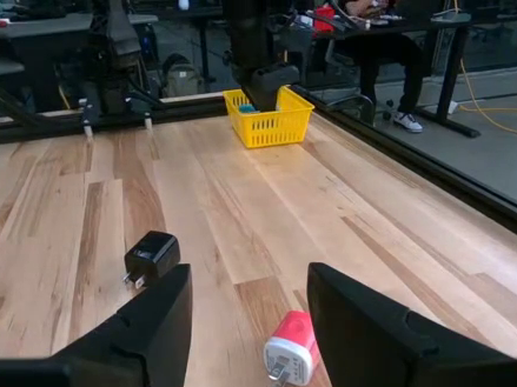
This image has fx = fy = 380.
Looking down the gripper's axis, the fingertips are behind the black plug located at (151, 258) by 18.1 cm.
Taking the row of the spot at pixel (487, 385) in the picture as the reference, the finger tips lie above it.
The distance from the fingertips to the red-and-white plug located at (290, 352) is 13.2 cm.
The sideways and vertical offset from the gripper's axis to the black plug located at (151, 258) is 6.6 cm left and 8.7 cm down.
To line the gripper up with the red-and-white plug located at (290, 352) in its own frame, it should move 3.1 cm right and 9.8 cm down.
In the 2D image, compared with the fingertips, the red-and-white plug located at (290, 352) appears lower.
